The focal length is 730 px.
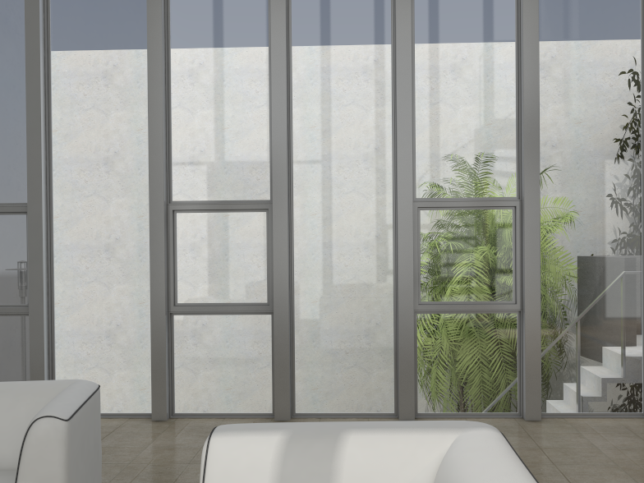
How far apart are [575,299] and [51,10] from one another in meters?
4.48

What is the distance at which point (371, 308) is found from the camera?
17.8ft

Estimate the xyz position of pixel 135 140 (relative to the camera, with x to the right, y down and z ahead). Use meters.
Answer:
(-1.40, -0.76, 5.53)

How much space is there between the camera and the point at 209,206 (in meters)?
5.46

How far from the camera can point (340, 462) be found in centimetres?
220

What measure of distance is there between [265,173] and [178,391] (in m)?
1.77

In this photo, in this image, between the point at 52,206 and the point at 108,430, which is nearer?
the point at 108,430

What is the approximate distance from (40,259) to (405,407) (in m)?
2.91

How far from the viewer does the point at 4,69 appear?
5.59 m

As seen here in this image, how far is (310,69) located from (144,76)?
4.08ft

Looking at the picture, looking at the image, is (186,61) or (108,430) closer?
(108,430)

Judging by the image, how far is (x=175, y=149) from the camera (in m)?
5.51

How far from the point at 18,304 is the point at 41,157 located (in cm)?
113

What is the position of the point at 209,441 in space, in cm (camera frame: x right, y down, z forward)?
(-35, 63, 228)

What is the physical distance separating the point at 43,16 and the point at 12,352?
2.55 meters

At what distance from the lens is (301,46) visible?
546cm

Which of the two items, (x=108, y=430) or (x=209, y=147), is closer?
(x=108, y=430)

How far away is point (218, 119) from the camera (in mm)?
5491

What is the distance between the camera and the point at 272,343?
545cm

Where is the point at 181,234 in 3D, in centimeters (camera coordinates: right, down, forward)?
(-105, -5, 550)

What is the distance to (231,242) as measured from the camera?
548 cm
